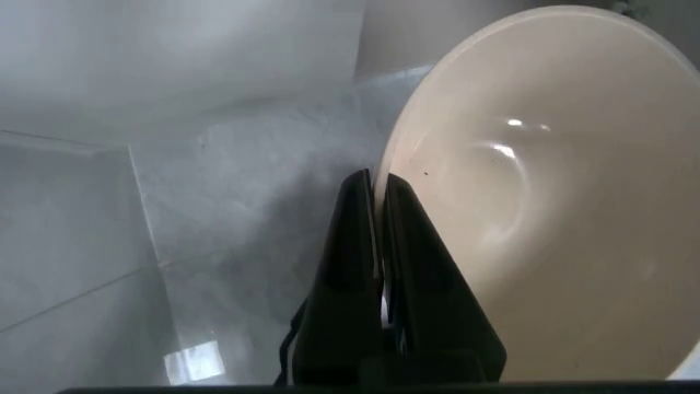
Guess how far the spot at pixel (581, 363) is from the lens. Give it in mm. 136 mm
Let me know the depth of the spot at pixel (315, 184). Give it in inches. 27.1 in
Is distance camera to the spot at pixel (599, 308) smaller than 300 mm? yes
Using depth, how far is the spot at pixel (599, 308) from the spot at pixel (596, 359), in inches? 0.9 in
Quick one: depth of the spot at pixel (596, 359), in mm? 135 mm
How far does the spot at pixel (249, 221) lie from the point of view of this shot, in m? 0.692 m
